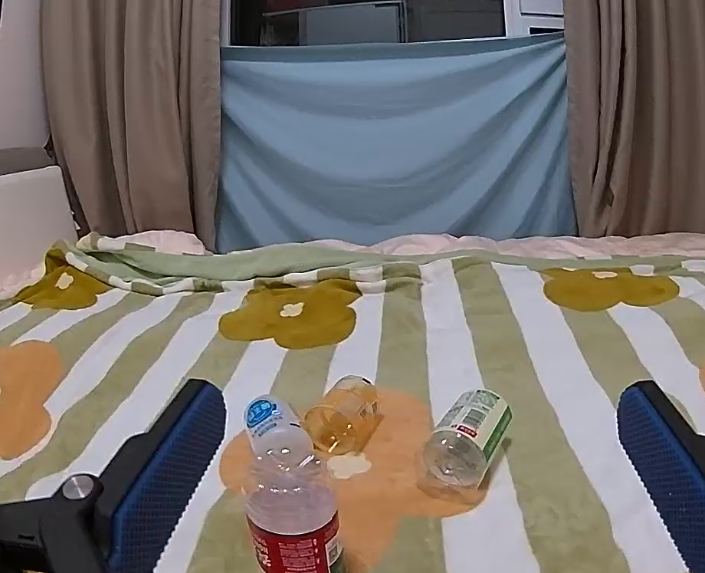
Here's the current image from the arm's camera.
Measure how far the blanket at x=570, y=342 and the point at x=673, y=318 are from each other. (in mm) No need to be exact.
168 millimetres

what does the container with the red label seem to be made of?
it looks like it's made of clear plastic.

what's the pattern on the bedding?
stripes and big flowers

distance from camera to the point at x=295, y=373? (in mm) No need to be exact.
602 millimetres

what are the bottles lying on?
a blanket on the bed

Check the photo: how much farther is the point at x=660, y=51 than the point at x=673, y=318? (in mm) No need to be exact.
441 millimetres

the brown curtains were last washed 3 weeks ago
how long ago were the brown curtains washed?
3 weeks ago

